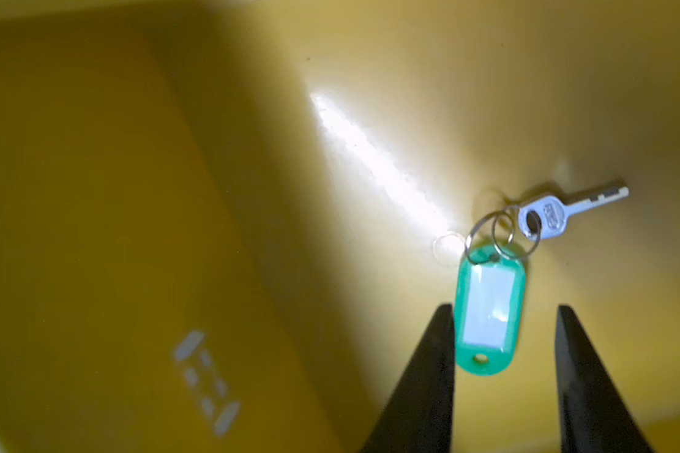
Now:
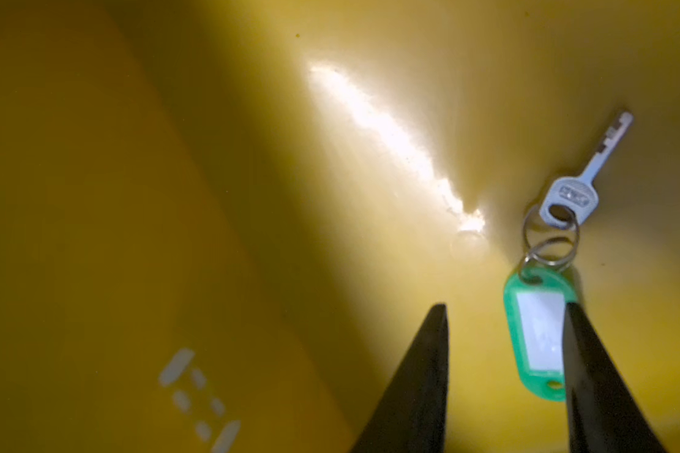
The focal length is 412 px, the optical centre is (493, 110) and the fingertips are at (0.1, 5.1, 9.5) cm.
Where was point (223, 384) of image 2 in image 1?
[226, 367]
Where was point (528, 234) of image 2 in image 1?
[495, 229]
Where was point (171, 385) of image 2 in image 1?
[183, 361]
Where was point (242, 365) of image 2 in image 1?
[241, 349]
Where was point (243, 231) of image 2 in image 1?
[248, 231]
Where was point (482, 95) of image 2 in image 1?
[463, 113]
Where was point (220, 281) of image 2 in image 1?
[226, 273]
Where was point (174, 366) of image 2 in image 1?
[186, 345]
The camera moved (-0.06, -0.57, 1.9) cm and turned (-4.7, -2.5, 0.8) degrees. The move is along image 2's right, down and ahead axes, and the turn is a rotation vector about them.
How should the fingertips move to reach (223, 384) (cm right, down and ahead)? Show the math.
Same point in image 1: (226, 367)
Lens distortion: small
Corrected for the turn = (226, 367) rotated by (4.7, 2.5, -0.8) degrees = (265, 320)
Disparity in y = 320 - 384 = -64 px
Pixels from centre = 320 - 110 = 210 px
Depth = (focal length * move down - pixels from centre * move ahead) / disparity = (412 * (-0.57) - 210 * 1.9) / (-64) = (-234.84 - 399) / (-64) = -633.84 / (-64) = 9.9 cm
Right of the camera ≈ -6.5 cm
Down from the camera ≈ 6.2 cm
Offset = (right, down, depth) - fingertips = (-6.5, 6.2, 9.9) - (0.1, 5.1, 9.5) = (-6.6, 1.1, 0.4) cm
Between the fingers? no
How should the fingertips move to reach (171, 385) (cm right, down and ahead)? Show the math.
Same point in image 1: (183, 361)
Lens distortion: small
Corrected for the turn = (183, 361) rotated by (4.7, 2.5, -0.8) degrees = (226, 314)
Disparity in y = 314 - 385 = -71 px
Pixels from centre = 314 - 110 = 204 px
Depth = (focal length * move down - pixels from centre * move ahead) / disparity = (412 * (-0.57) - 204 * 1.9) / (-71) = (-234.84 - 387.6) / (-71) = -622.44 / (-71) = 8.8 cm
Right of the camera ≈ -6.9 cm
Down from the camera ≈ 5.5 cm
Offset = (right, down, depth) - fingertips = (-6.9, 5.5, 8.8) - (0.1, 5.1, 9.5) = (-7.0, 0.4, -0.7) cm
Between the fingers? no
